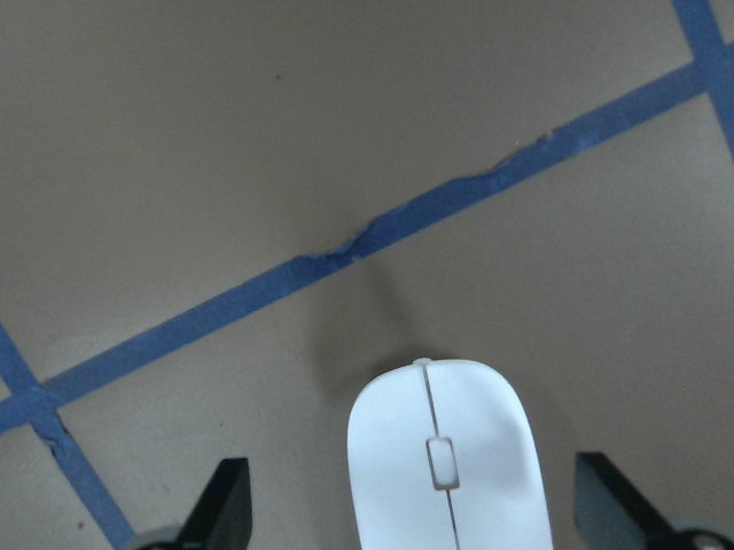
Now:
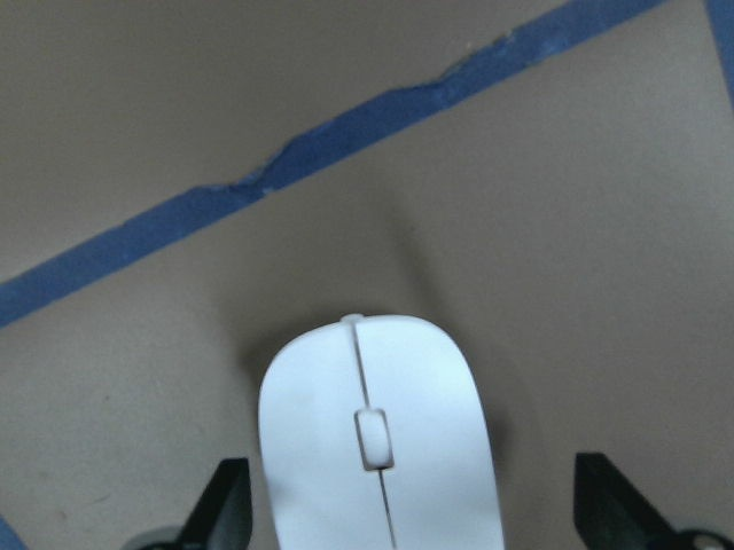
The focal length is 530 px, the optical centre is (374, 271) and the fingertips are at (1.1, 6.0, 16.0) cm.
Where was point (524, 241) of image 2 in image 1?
[566, 297]
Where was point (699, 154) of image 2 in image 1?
[715, 226]
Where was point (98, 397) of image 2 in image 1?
[214, 423]
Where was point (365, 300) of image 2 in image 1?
[432, 344]
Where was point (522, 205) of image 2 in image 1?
[564, 268]
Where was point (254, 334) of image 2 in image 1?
[341, 371]
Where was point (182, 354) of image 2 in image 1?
[283, 389]
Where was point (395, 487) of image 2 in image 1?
[460, 504]
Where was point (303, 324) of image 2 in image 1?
[382, 364]
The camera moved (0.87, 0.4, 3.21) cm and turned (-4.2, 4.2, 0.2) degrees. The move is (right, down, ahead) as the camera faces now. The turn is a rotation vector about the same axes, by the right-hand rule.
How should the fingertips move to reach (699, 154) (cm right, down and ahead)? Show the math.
Same point in image 1: (715, 226)
Lens distortion: small
Without the rotation = (715, 226) rotated by (4.2, -4.2, -0.2) degrees = (665, 188)
Disparity in x = 665 - 699 = -34 px
Pixels from centre = 665 - 374 = 291 px
Depth = (focal length * move right - pixels from centre * move ahead) / disparity = (530 * 0.87 - 291 * 3.21) / (-34) = (461.1 - 934.11) / (-34) = -473.01 / (-34) = 13.9 cm
Right of the camera = (x - centre x) * depth / focal length = (699 - 374) * 13.9 / 530 = 8.5 cm
Down from the camera = (y - centre y) * depth / focal length = (154 - 271) * 13.9 / 530 = -3.1 cm
From the fingertips = (right, down, depth) - fingertips = (8.5, -3.1, 13.9) - (1.1, 6.0, 16.0) = (7.4, -9.1, -2.1) cm
If I closed now, would that point be between the fingertips? no
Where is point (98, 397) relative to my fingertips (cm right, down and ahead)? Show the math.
Same point in image 1: (214, 423)
Lens distortion: small
Without the rotation = (214, 423) rotated by (4.2, -4.2, -0.2) degrees = (174, 386)
Disparity in x = 174 - 98 = 76 px
Pixels from centre = 174 - 374 = -200 px
Depth = (focal length * move right - pixels from centre * move ahead) / disparity = (530 * 0.87 - (-200) * 3.21) / 76 = (461.1 - (-642)) / 76 = 1103.1 / 76 = 14.5 cm
Right of the camera = (x - centre x) * depth / focal length = (98 - 374) * 14.5 / 530 = -7.6 cm
Down from the camera = (y - centre y) * depth / focal length = (397 - 271) * 14.5 / 530 = 3.4 cm
From the fingertips = (right, down, depth) - fingertips = (-7.6, 3.4, 14.5) - (1.1, 6.0, 16.0) = (-8.7, -2.6, -1.5) cm
If I closed now, would that point be between the fingertips? no
